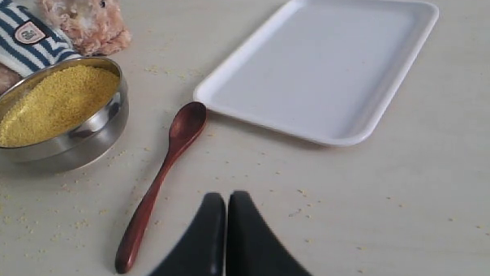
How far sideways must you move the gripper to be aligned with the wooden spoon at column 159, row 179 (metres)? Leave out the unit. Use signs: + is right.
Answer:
-0.058
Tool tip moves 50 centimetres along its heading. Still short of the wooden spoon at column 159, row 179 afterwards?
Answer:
no
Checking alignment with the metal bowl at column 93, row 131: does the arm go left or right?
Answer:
left
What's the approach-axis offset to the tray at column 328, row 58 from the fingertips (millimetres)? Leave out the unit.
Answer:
345
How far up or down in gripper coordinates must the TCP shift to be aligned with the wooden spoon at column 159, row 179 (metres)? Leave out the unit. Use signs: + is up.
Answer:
-0.105
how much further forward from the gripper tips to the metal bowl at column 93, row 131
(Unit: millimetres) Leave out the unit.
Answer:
230
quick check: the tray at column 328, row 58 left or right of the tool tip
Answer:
right
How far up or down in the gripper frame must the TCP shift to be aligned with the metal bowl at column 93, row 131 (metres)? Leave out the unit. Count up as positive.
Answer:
-0.069
